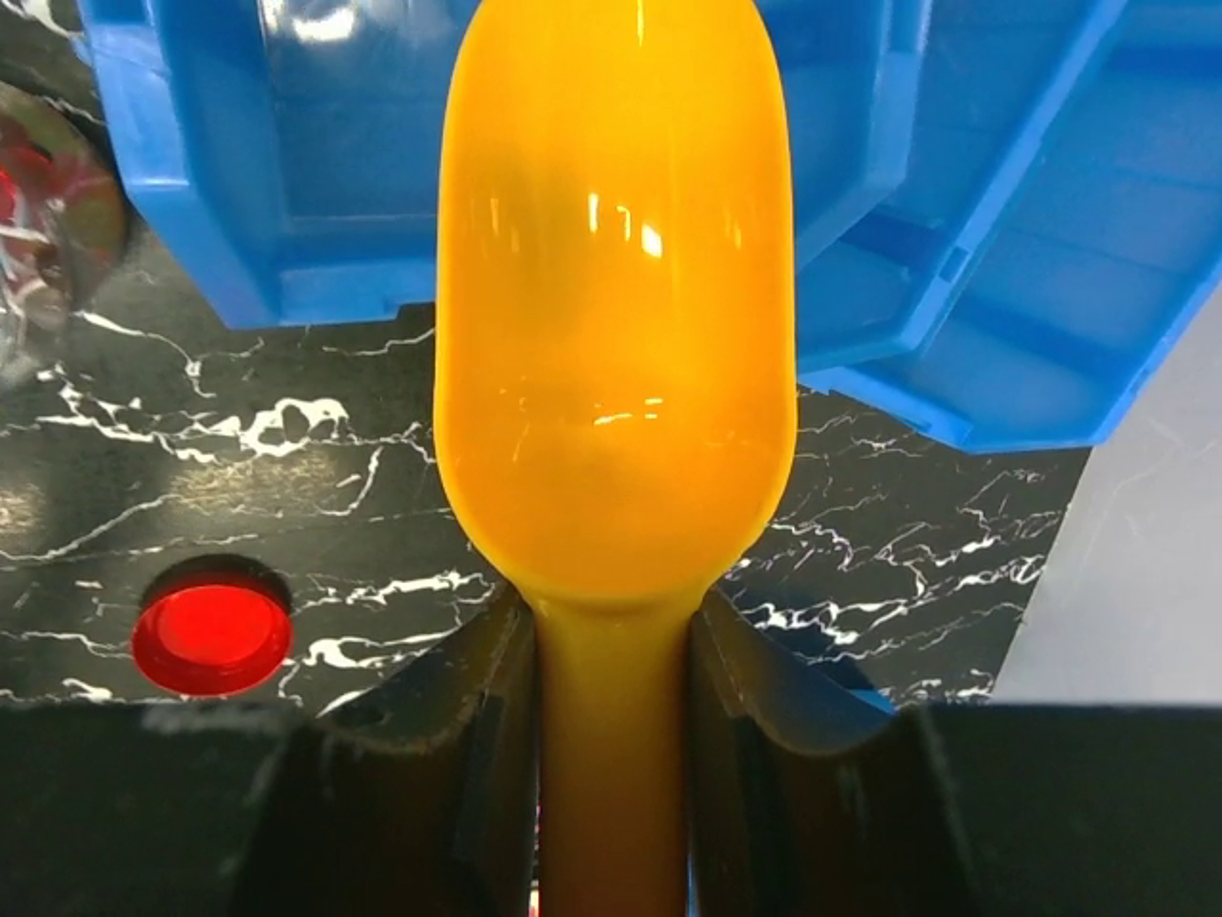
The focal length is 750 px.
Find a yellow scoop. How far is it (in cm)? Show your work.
Pixel: (617, 390)
Edge pixels: (440, 458), (791, 458)
Span in pixels = 791 - 440 = 351 px
Physical span ~ 5.5 cm
Distance = focal length * physical span / span in pixels = 750 * 5.5 / 351 = 11.8 cm
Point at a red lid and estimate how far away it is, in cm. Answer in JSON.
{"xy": [210, 639], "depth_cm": 34.5}
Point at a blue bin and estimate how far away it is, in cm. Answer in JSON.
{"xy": [1096, 268], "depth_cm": 35.3}
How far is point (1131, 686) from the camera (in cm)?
54.0
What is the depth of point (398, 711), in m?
0.079
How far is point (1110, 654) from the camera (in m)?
0.551
